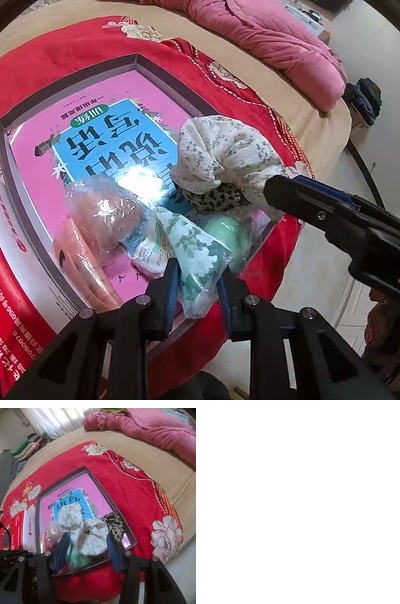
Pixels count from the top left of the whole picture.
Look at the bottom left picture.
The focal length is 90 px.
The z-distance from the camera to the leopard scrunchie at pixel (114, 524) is 0.19 m.
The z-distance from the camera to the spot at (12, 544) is 0.15 m.
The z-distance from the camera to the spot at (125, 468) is 0.29 m.
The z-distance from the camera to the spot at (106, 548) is 0.14 m.
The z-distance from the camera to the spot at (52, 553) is 0.07 m.
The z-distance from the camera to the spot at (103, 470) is 0.31 m.
